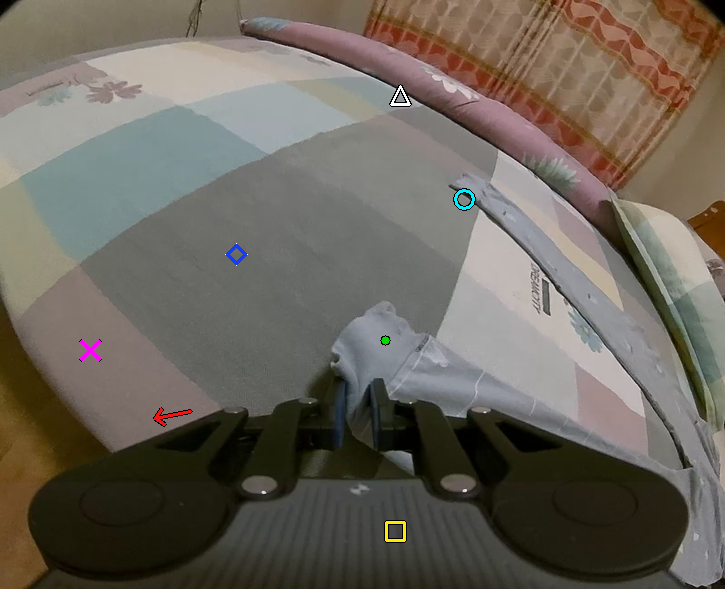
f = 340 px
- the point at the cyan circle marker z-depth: 45.0 centimeters
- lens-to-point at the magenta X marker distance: 14.7 centimeters
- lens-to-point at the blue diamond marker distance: 23.3 centimeters
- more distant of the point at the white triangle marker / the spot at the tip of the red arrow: the point at the white triangle marker
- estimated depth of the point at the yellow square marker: 4.8 centimeters
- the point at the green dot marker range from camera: 18.4 centimeters
